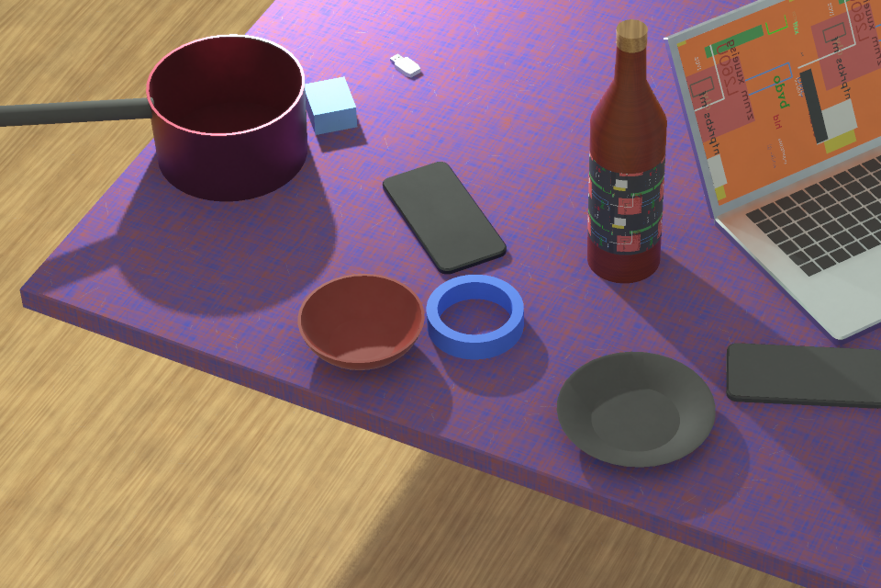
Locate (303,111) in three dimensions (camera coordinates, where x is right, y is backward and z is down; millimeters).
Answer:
(-147, -2713, -195)

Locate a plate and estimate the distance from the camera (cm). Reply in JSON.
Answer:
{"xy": [636, 409], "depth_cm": 247.7}

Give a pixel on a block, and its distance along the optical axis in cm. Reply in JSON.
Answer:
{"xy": [330, 106], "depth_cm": 278.2}

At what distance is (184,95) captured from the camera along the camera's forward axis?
2795 millimetres

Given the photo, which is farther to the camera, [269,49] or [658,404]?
[269,49]

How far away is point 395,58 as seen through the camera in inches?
113.19

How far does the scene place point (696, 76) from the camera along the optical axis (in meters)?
2.626

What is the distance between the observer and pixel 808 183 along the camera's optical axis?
2697 millimetres

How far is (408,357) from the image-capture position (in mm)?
2540

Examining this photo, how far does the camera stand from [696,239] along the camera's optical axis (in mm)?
2656

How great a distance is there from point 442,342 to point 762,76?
0.452 meters

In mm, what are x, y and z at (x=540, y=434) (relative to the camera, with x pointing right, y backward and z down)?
(98, -2461, 136)

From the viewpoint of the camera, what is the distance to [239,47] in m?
2.777

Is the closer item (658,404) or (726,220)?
(658,404)

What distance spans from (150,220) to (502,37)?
19.10 inches

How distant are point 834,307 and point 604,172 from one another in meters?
0.275

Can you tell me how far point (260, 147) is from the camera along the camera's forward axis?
2.672 meters

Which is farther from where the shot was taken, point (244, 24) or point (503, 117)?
point (244, 24)

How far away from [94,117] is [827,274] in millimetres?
783
